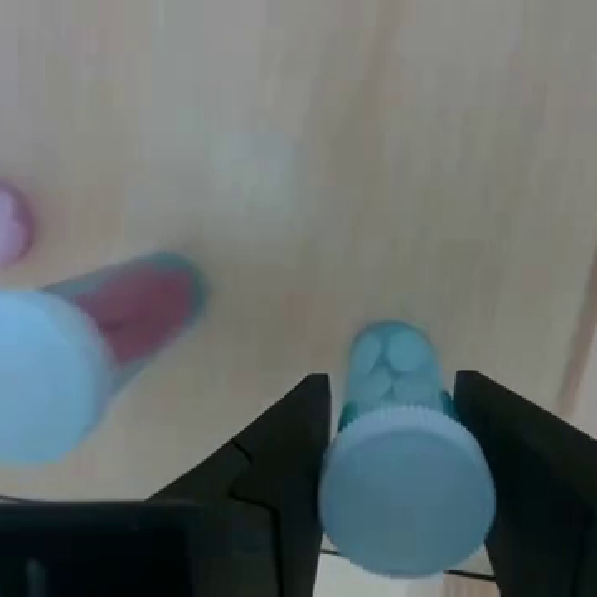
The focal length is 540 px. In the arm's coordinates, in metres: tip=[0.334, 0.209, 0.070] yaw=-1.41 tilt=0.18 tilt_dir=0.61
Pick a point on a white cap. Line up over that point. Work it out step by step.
White cap: pixel (405, 486)
Going straight down, the gripper lands at: (391, 397)
Gap right in the picture ≈ 0.001 m
Gap up in the picture ≈ 0.000 m
Picture right, in the arm's axes = (cos(yaw), sin(yaw)) = (cos(-1.41), sin(-1.41)) = (0.160, -0.987)
Picture up, in the arm's axes = (-sin(yaw), cos(yaw)) = (0.987, 0.160)
Move = gap right * picture right + gap up * picture up = 0.001 * (0.160, -0.987) + 0.000 * (0.987, 0.160) = (0.000, -0.001) m
New position = tip + move = (0.334, 0.209) + (0.000, -0.001) = (0.334, 0.208) m
Distance to move = sqrt(0.000^2 + (-0.001)^2) = 0.001 m
Lined up before moving (within 0.02 m)? 0.001 < 0.02, so yes
